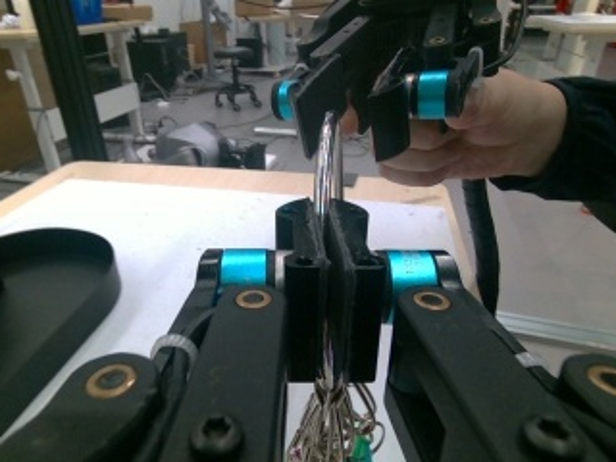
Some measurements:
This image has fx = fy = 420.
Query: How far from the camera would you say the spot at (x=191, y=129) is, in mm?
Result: 1989 millimetres
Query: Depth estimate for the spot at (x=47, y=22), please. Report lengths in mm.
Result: 1089 millimetres
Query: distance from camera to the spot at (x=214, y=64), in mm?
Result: 3960 millimetres
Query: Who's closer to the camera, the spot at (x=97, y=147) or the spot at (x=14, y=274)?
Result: the spot at (x=14, y=274)
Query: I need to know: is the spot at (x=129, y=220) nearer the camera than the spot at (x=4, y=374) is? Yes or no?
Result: no
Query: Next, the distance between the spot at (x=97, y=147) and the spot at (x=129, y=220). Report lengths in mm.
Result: 991 millimetres
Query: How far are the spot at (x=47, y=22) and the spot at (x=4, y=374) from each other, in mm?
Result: 1173 millimetres
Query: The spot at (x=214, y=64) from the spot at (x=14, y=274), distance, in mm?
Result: 4003 millimetres
